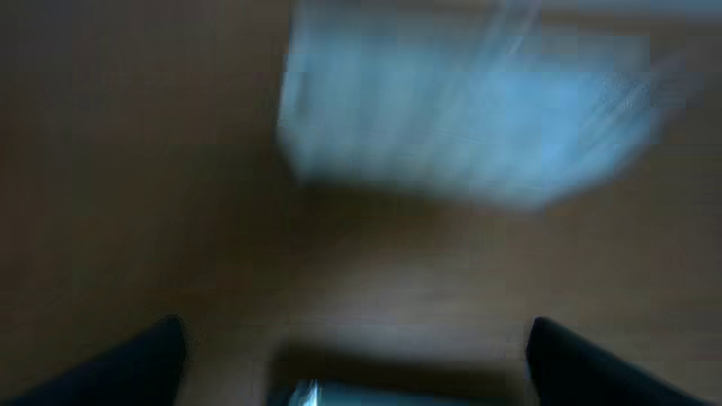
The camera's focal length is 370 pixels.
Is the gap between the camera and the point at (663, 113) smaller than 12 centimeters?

no

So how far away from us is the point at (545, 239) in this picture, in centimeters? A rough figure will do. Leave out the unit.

26

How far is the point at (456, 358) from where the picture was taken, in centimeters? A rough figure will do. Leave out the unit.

25

